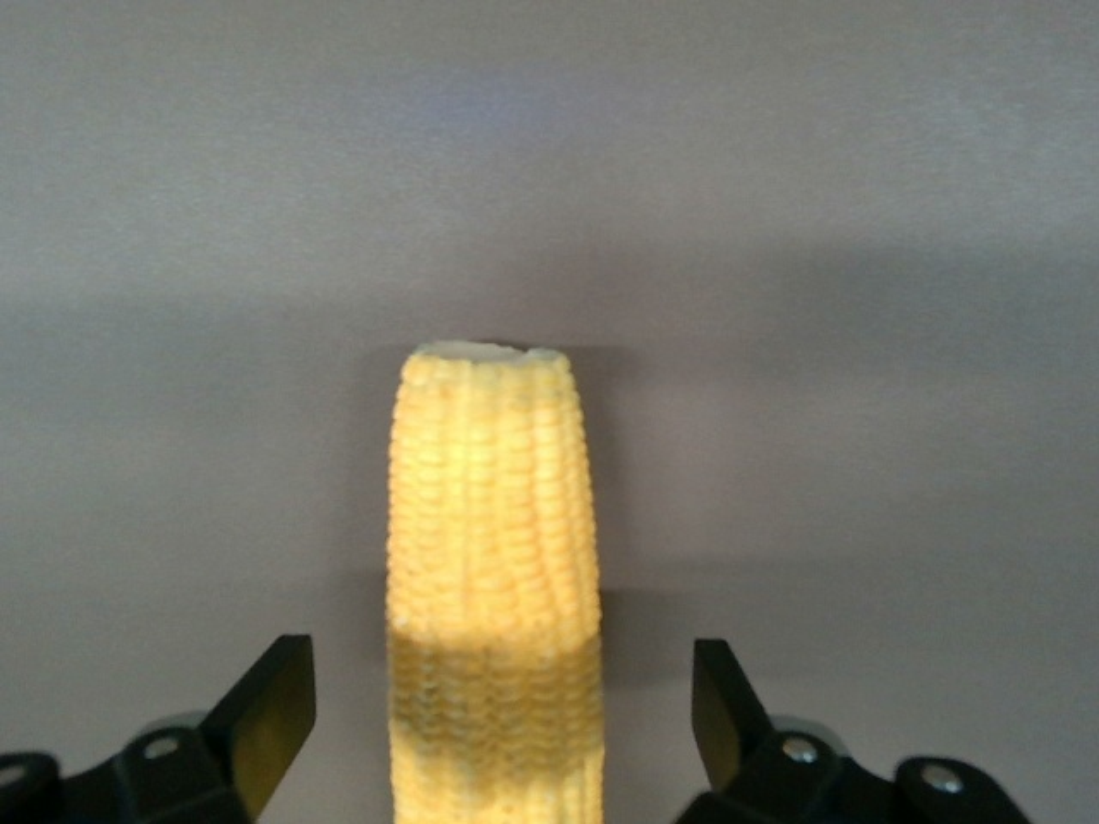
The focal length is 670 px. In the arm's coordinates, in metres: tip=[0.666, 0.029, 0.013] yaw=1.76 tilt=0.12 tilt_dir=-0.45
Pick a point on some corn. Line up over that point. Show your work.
Corn: at (493, 574)
Spot straight below the gripper: (510, 656)
Error right in the picture: about 0.001 m
Error up in the picture: about 0.035 m
Picture right, in the arm's axes = (cos(yaw), sin(yaw)) = (cos(1.76), sin(1.76)) = (-0.188, 0.982)
Picture up, in the arm's axes = (-sin(yaw), cos(yaw)) = (-0.982, -0.188)
Move = error right * picture right + error up * picture up = 0.001 * (-0.188, 0.982) + 0.035 * (-0.982, -0.188) = (-0.035, -0.006) m
Goal = tip + move = (0.666, 0.029) + (-0.035, -0.006) = (0.631, 0.023) m
Length of the move = sqrt((-0.035)^2 + (-0.006)^2) = 0.036 m
Lined up to begin with (within 0.02 m)? 0.036 >= 0.02, so no
